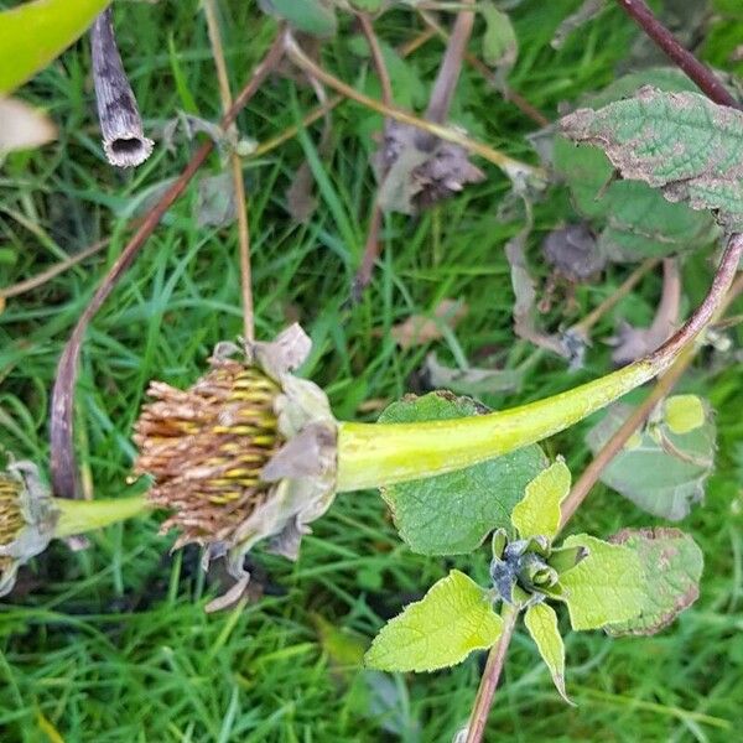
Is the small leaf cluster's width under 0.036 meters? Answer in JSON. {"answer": false}
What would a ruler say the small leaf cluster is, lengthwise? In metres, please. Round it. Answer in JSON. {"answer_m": 0.08}
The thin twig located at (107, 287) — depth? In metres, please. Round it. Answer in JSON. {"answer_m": 0.48}
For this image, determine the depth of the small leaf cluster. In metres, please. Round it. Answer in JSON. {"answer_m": 0.40}
